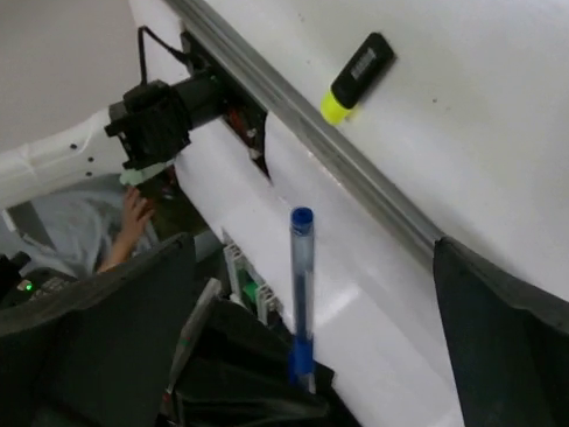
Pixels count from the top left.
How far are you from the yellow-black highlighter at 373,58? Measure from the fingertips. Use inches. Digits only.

8.4

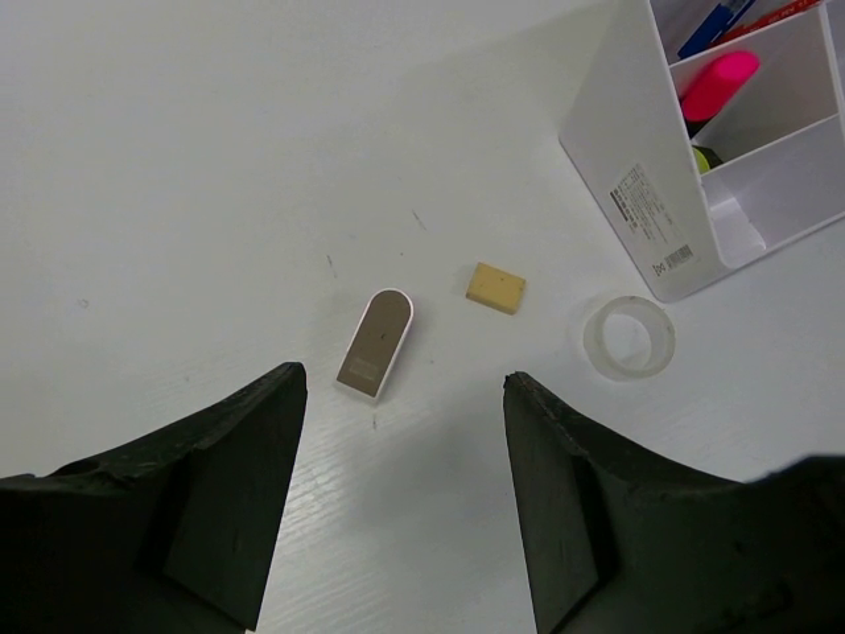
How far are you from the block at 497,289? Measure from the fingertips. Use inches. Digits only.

7.2

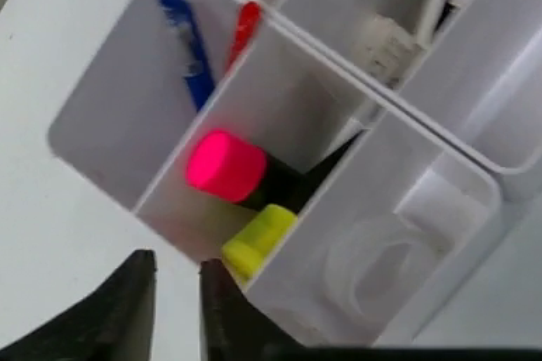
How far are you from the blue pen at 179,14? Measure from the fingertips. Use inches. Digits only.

4.3

